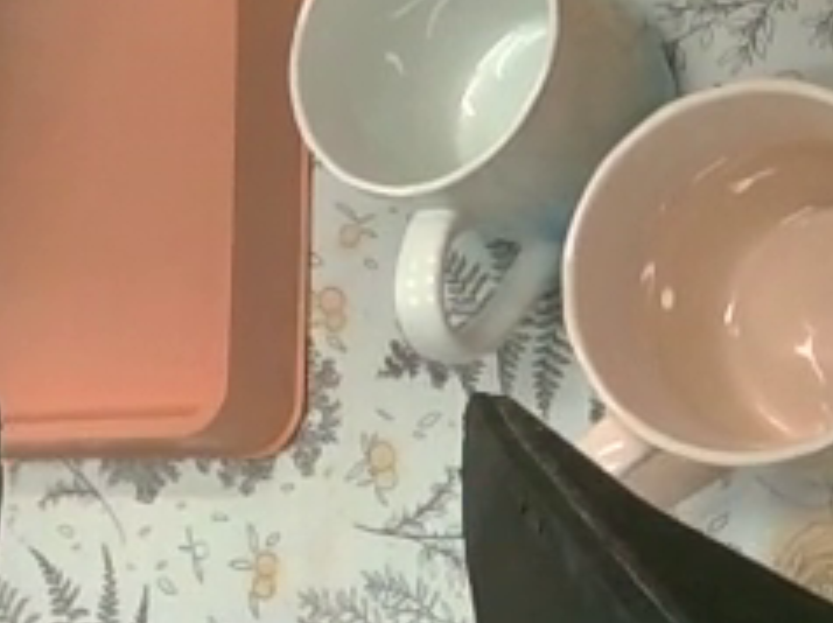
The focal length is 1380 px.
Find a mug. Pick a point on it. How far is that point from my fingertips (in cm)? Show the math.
Where the fingertips would meet: pixel (226, 427), depth ≈ 14.9 cm
Mug: pixel (785, 302), depth ≈ 38.5 cm
Forward = object depth - fingertip depth = 38.5 - 14.9 = 23.6 cm
Right of the fingertips ≈ 15.5 cm
Down from the fingertips ≈ -0.4 cm
Total distance = sqrt(forward^2 + right^2 + down^2) = sqrt(23.6^2 + 15.5^2 + (-0.4)^2) = 28.2 cm
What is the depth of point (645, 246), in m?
0.352
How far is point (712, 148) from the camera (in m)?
0.338
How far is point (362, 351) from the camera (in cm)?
47.7
